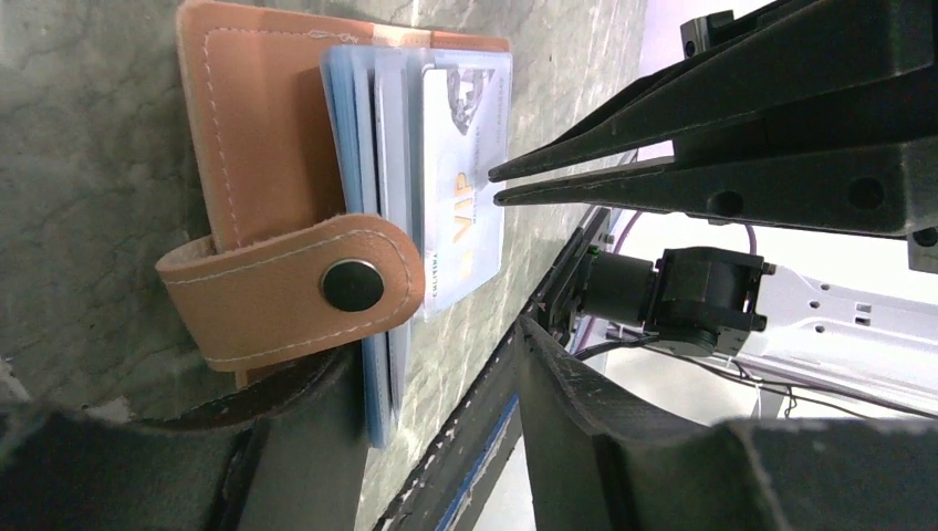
Question: From fingertips to the card holder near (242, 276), what's the distance?
a. 14cm b. 7cm
Answer: b.

